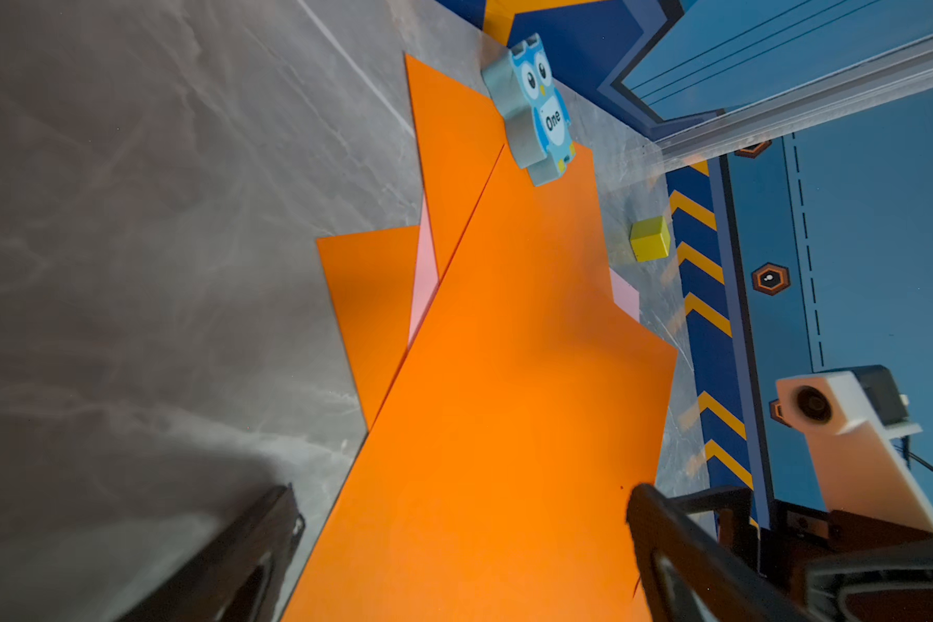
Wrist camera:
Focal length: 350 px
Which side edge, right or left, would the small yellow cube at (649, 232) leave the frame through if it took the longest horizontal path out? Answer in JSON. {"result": "left"}
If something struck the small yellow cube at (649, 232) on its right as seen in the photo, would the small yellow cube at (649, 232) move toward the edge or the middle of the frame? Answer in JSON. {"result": "the middle"}
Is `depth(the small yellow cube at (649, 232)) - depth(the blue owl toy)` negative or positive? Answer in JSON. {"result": "positive"}
